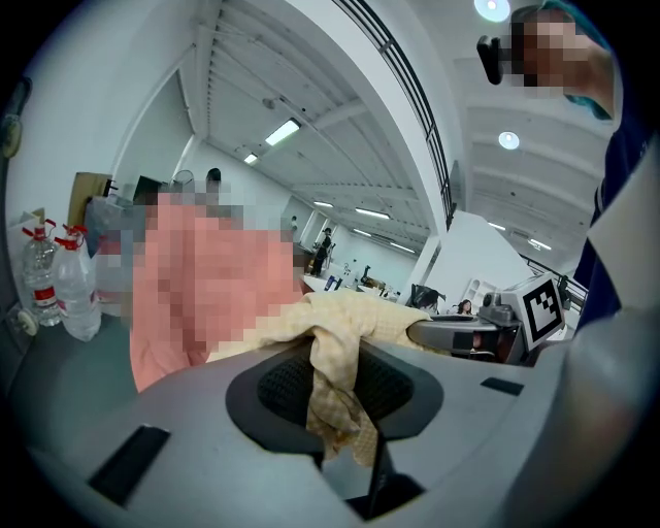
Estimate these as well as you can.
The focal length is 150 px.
From where the camera sits, does the point at column 418, row 183 lie nearer than the point at column 326, row 151? Reply YES or NO.
Answer:
YES
From where the camera sits, does the point at column 395, row 169 lie nearer than the point at column 329, row 160? Reply YES or NO.
Answer:
YES
From where the camera sits, does the point at column 434, row 162 lie nearer than the point at column 446, row 235? Reply YES or NO.
Answer:
YES
please estimate depth for the point at column 303, row 168
[cm]
Answer:
411
Tell me the distance between the point at column 395, row 169 and the point at column 326, row 151. [cm]
Answer:
143
